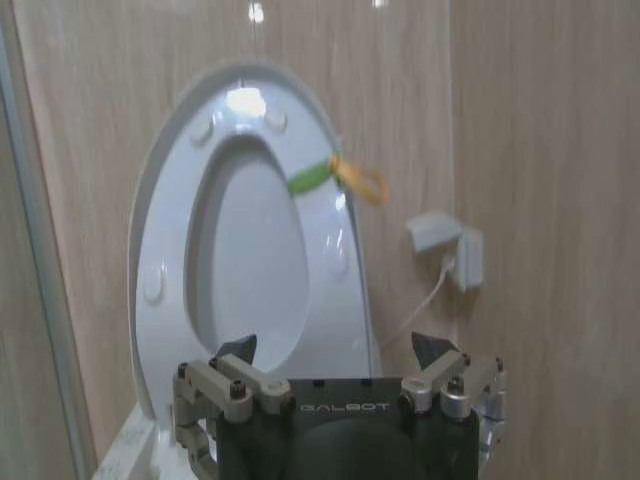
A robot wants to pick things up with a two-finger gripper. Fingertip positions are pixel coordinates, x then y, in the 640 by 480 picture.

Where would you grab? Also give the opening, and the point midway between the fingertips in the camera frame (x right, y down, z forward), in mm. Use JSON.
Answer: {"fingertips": [[332, 148], [359, 206]], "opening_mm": 84, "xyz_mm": [39, -81, 520]}

